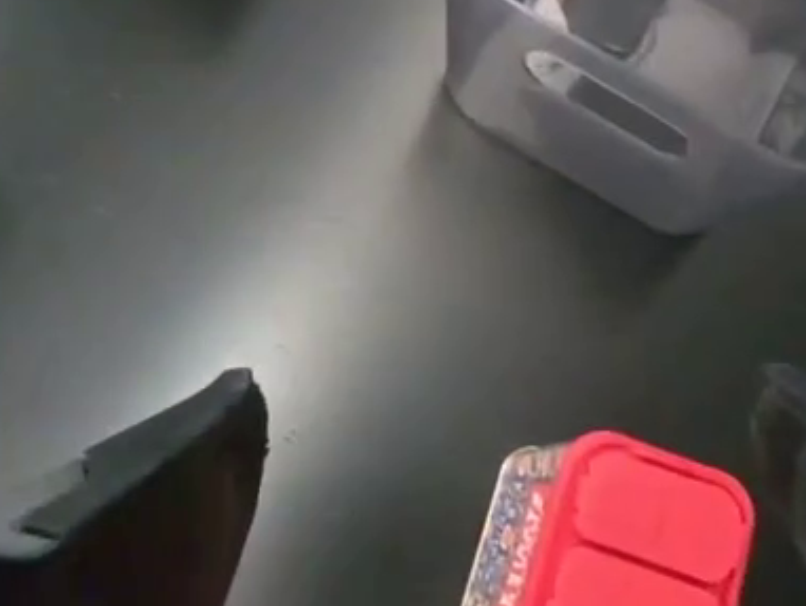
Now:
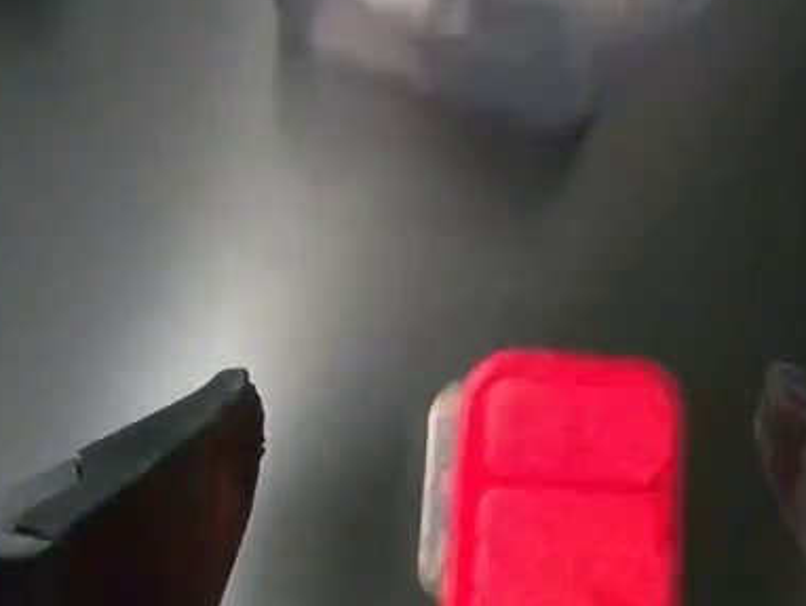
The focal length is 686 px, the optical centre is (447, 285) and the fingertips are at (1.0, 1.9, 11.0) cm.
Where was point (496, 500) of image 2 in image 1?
[578, 562]
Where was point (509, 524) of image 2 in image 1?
[586, 587]
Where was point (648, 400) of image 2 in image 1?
[729, 505]
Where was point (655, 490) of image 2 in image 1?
[722, 588]
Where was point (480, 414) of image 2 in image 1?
[576, 480]
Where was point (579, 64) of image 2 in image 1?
[708, 183]
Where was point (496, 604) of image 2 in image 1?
out of view
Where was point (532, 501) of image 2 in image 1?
[612, 571]
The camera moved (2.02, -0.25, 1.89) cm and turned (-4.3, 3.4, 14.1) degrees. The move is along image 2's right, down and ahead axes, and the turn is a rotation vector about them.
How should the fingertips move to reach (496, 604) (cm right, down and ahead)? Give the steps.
In image 1: out of view, so can't triangulate
Depth by eye ~ 14.5 cm
Right of the camera = (x - centre x) * depth / focal length = (496 - 447) * 14.5 / 686 = 1.0 cm
Down from the camera = (y - centre y) * depth / focal length = (604 - 285) * 14.5 / 686 = 6.7 cm
From the fingertips = (right, down, depth) - fingertips = (1.0, 6.7, 14.5) - (1.0, 1.9, 11.0) = (0.0, 4.8, 3.5) cm
Between the fingers? no
